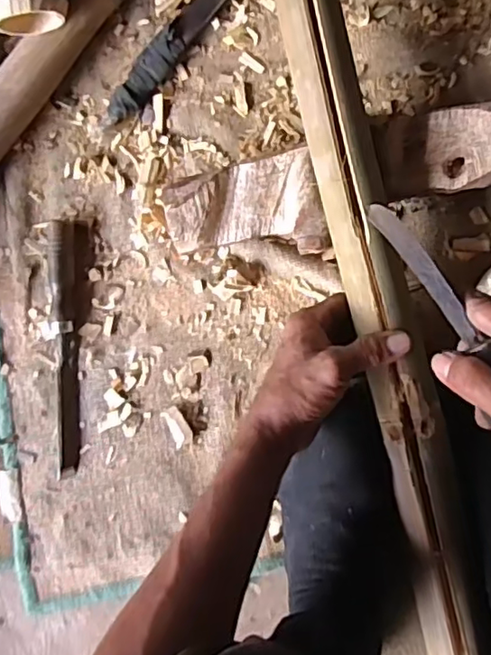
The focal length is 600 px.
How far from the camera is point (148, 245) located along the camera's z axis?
59.4 centimetres

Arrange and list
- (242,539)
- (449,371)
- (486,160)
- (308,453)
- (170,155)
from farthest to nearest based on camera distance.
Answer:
(170,155), (308,453), (486,160), (242,539), (449,371)

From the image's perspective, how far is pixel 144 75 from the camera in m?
0.567

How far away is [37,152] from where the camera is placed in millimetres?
609

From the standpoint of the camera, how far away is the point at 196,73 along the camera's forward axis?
1.890ft

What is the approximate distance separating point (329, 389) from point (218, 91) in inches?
12.58

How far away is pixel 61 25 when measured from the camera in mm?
547

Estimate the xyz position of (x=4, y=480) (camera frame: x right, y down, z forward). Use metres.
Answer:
(-0.231, 0.142, 0.630)

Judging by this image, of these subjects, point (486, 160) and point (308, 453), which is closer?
point (486, 160)

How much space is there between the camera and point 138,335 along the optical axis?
60.1cm

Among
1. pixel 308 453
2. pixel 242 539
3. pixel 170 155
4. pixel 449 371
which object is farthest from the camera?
pixel 170 155

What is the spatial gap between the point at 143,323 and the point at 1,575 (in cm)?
27.3

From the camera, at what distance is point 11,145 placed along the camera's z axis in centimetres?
60.2

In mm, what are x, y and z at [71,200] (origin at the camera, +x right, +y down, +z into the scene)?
(-176, -131, 607)

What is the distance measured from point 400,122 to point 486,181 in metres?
0.091

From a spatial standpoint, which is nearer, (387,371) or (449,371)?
(449,371)

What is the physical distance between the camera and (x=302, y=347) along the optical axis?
1.547 feet

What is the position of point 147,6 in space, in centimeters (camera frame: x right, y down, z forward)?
(-10.3, -33.3, 58.1)

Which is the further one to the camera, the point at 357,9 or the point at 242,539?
the point at 357,9

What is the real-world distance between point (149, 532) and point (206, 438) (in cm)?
9.9

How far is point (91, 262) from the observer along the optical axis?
60.4cm

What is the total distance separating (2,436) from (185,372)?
192 mm

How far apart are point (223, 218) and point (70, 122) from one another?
8.19 inches
